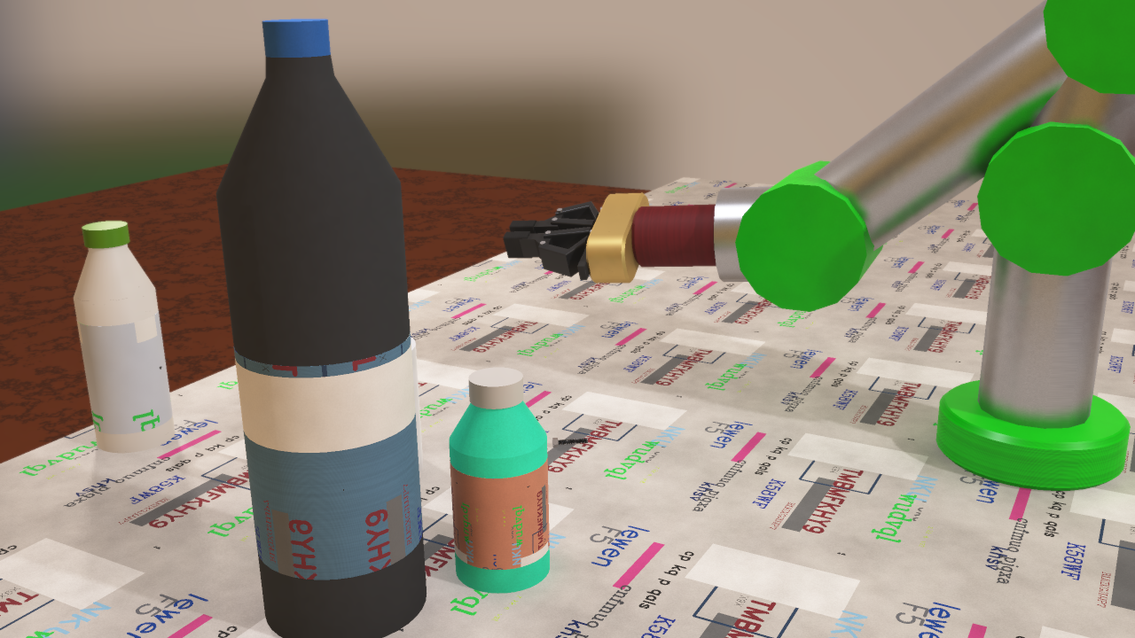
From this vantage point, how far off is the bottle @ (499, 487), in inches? Approx. 23.1 inches
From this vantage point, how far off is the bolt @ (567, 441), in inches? Approx. 31.1 inches
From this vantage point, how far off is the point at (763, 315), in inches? Approx. 42.6 inches
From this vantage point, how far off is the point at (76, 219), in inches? Approx. 199.4 inches
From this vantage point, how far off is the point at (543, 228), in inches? Approx. 34.8 inches
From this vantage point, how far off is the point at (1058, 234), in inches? Approx. 26.4 inches
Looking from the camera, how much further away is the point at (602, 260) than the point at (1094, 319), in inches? Approx. 4.8 inches
